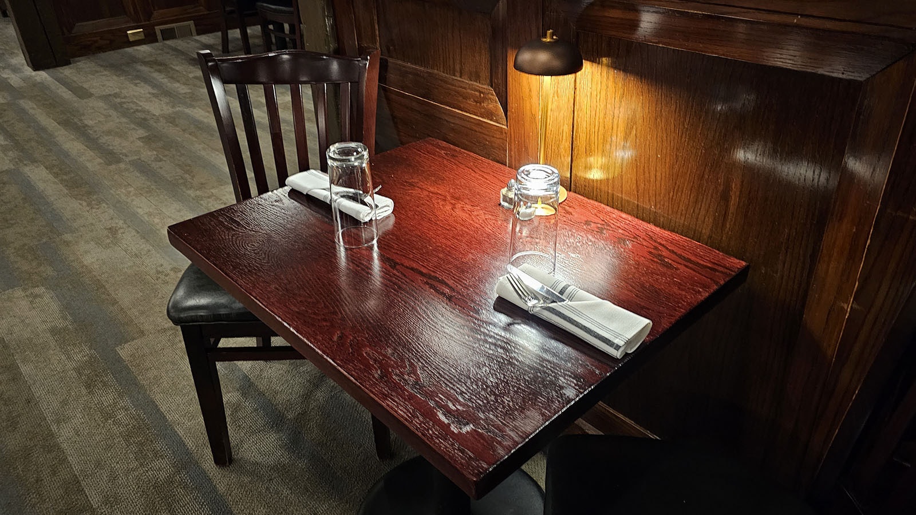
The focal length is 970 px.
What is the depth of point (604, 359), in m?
1.15
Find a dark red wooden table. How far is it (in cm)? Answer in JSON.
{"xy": [448, 304], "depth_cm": 124.8}
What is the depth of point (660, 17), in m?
1.30
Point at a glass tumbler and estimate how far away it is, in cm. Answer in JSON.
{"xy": [535, 217], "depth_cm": 133.1}
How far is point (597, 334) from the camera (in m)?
1.15
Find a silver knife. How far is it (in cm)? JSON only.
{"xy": [537, 285], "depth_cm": 122.4}
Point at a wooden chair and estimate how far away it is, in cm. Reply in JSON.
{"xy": [200, 289], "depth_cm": 156.2}
